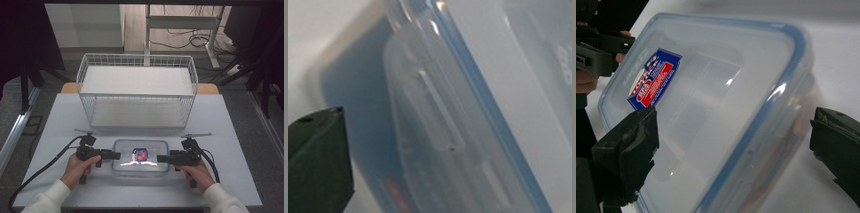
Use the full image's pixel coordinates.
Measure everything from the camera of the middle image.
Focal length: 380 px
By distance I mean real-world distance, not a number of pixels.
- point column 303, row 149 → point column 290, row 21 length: 7 centimeters
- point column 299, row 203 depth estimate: 8 centimeters
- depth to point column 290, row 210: 8 centimeters
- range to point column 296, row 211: 8 centimeters
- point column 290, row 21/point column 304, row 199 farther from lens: point column 290, row 21
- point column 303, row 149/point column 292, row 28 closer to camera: point column 303, row 149
